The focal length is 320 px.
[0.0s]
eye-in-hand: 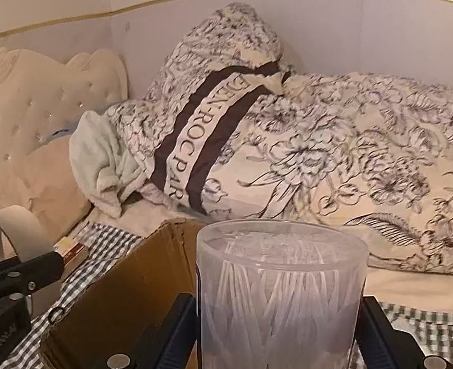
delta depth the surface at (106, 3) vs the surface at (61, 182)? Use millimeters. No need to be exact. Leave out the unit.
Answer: 818
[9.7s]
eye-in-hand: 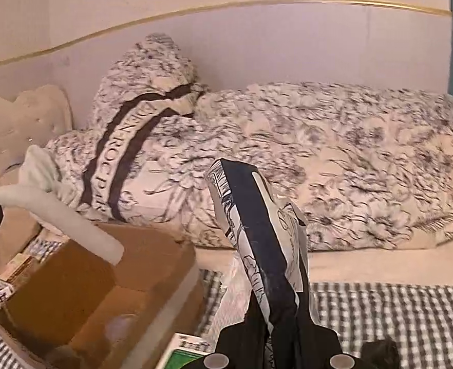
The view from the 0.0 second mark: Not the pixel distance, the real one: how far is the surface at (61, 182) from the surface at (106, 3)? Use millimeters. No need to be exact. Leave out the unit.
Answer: 1359
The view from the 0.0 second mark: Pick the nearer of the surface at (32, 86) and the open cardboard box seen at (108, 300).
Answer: open cardboard box seen at (108, 300)
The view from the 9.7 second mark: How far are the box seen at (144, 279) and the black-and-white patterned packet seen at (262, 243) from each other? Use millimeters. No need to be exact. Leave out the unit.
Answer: 499
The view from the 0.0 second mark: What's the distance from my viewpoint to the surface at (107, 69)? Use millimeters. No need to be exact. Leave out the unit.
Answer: 1553
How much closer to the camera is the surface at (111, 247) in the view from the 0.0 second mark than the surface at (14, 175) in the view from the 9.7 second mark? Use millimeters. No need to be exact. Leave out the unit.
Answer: 261
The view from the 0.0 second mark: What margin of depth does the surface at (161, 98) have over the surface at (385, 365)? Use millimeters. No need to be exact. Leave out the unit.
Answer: 811
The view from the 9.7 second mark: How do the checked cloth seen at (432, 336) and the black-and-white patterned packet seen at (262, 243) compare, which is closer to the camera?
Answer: black-and-white patterned packet
